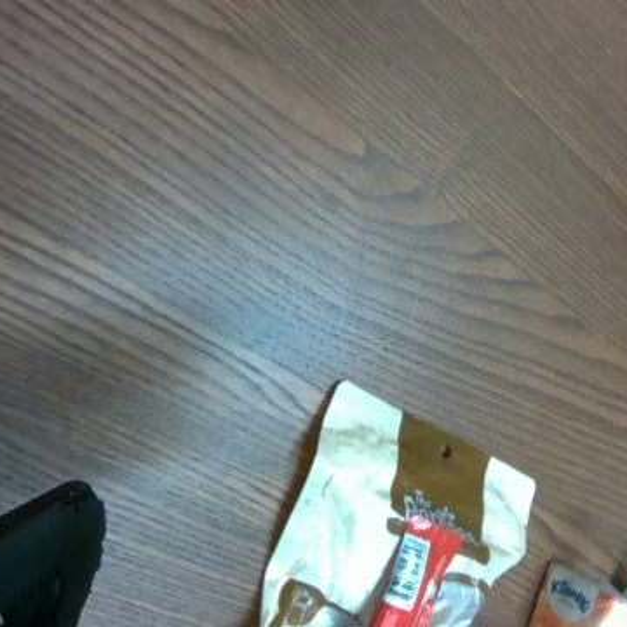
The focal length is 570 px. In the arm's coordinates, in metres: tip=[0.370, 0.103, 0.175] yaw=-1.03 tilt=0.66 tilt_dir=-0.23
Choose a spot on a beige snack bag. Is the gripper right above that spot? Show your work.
Beige snack bag: pixel (396, 471)
Going straight down, the gripper lands at: (193, 386)
Offset right in the image ≈ 0.096 m
Offset up in the image ≈ -0.045 m
Image right, in the arm's axes = (cos(yaw), sin(yaw)) = (cos(-1.03), sin(-1.03)) = (0.515, -0.857)
Image up, in the arm's axes = (-sin(yaw), cos(yaw)) = (0.857, 0.515)
Move = offset right · image right + offset up · image up = 0.096 · (0.515, -0.857) + (-0.045) · (0.857, 0.515) = (0.011, -0.105) m
Target = tip + move = (0.370, 0.103) + (0.011, -0.105) = (0.381, -0.002) m
Distance to move = √(0.011² + (-0.105)²) = 0.106 m
Lined up (within 0.02 m)? 0.106 ≥ 0.02, so no
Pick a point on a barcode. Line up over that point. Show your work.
Barcode: pixel (403, 591)
Going straight down, the gripper lands at: (193, 386)
Offset right in the image ≈ 0.091 m
Offset up in the image ≈ -0.098 m
Image right, in the arm's axes = (cos(yaw), sin(yaw)) = (cos(-1.03), sin(-1.03)) = (0.515, -0.857)
Image up, in the arm's axes = (-sin(yaw), cos(yaw)) = (0.857, 0.515)
Move = offset right · image right + offset up · image up = 0.091 · (0.515, -0.857) + (-0.098) · (0.857, 0.515) = (-0.037, -0.128) m
Target = tip + move = (0.370, 0.103) + (-0.037, -0.128) = (0.333, -0.025) m
Distance to move = √((-0.037)² + (-0.128)²) = 0.133 m
Lined up before moving (within 0.02 m)? 0.133 ≥ 0.02, so no
